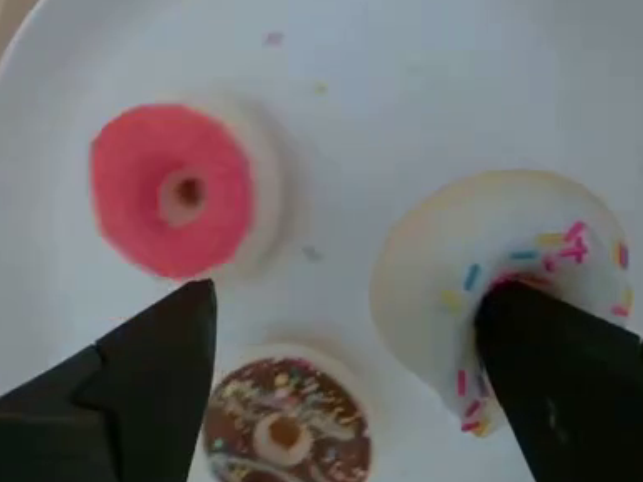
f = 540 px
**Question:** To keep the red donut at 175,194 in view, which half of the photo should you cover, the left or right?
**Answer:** right

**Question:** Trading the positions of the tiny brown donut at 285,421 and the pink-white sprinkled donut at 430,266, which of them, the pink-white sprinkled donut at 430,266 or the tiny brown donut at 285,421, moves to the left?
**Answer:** the pink-white sprinkled donut

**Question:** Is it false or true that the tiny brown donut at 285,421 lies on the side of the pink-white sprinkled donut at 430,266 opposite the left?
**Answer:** false

